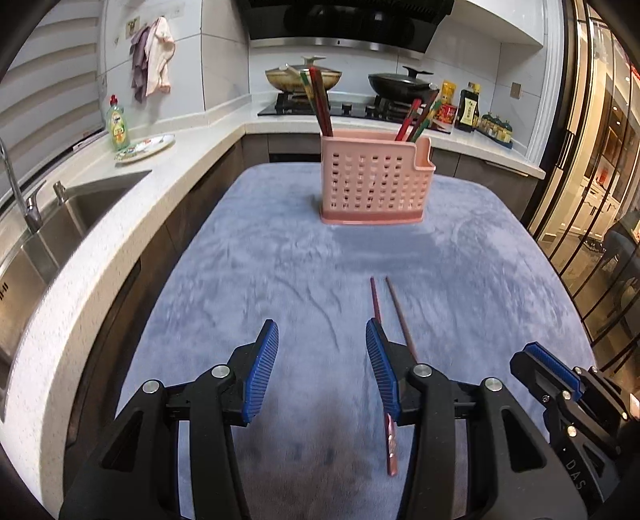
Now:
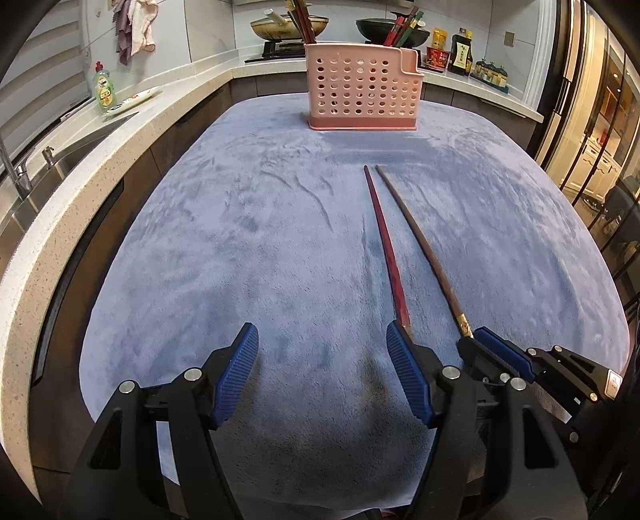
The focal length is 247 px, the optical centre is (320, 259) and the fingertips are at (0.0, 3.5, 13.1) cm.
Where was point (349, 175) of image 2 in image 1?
[356, 288]
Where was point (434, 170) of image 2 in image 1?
[434, 277]
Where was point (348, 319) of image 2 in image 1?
[348, 431]
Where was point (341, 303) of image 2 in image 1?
[343, 418]
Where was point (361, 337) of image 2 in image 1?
[357, 445]
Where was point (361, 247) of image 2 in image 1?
[362, 370]
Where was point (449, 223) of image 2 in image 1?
[441, 339]
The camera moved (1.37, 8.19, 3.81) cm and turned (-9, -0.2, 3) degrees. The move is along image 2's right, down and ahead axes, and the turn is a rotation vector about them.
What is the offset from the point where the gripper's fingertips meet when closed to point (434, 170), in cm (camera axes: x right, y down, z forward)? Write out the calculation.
In image 1: (434, 277)
Lens distortion: too large to triangulate
Depth by eye ≈ 28.0 cm
Right of the camera ≈ 14.7 cm
Down from the camera ≈ -11.6 cm
Offset = (right, down, depth) - fingertips = (14.7, -11.6, 28.0) - (0.0, 3.5, 13.1) = (14.7, -15.1, 14.9) cm
Would closing now pinch that exact spot? no
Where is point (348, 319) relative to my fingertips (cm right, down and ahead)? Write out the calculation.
In image 1: (348, 431)
Lens distortion: too large to triangulate
Depth by eye ≈ 16.6 cm
Right of the camera ≈ 1.9 cm
Down from the camera ≈ 4.2 cm
Offset = (right, down, depth) - fingertips = (1.9, 4.2, 16.6) - (0.0, 3.5, 13.1) = (1.9, 0.7, 3.5) cm
Would closing now pinch that exact spot? no
